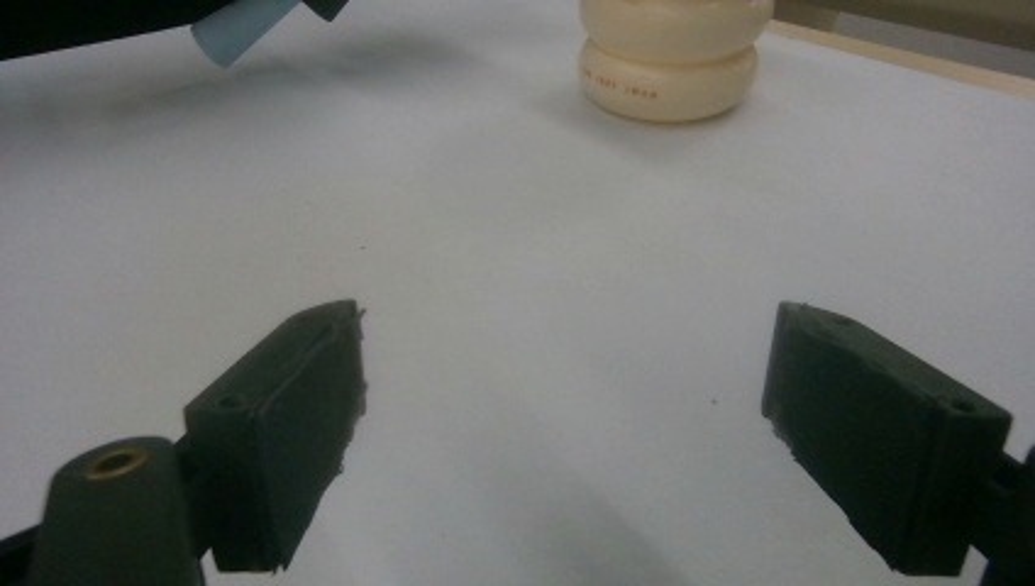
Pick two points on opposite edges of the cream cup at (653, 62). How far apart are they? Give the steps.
Actual size ≈ 9.6 cm
Edge pixels: (579, 62), (755, 62)
Apparent size = 755 - 579 = 176 px
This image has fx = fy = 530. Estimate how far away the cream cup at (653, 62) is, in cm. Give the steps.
Distance = focal length * actual size / apparent size = 530 * 9.6 / 176 = 28.9 cm
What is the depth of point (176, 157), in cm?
29.8
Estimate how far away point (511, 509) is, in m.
0.14
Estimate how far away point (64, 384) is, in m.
0.18
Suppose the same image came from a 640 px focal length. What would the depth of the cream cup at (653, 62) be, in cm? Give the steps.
Distance = focal length * actual size / apparent size = 640 * 9.6 / 176 = 34.9 cm
